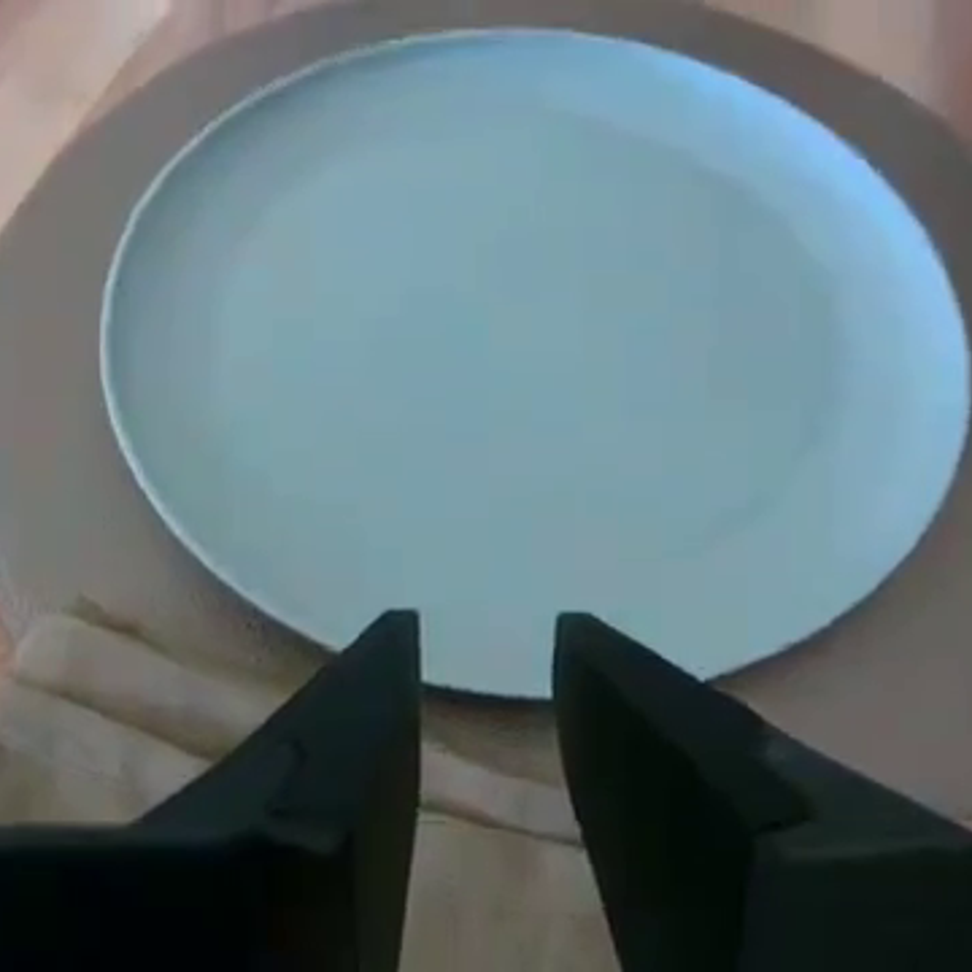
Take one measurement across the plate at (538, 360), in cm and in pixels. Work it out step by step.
Actual size ≈ 26.8 cm
Opposite edges: (103, 363), (970, 363)
Size in pixels = 970 - 103 = 867 px
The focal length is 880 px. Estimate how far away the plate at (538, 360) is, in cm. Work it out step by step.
Depth = focal length × actual size / size in pixels = 880 × 26.8 / 867 = 27.2 cm
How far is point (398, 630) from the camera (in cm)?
9.9
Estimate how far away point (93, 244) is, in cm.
31.6
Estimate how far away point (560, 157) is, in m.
0.335
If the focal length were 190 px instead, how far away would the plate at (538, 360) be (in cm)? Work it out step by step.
Depth = focal length × actual size / size in pixels = 190 × 26.8 / 867 = 5.9 cm
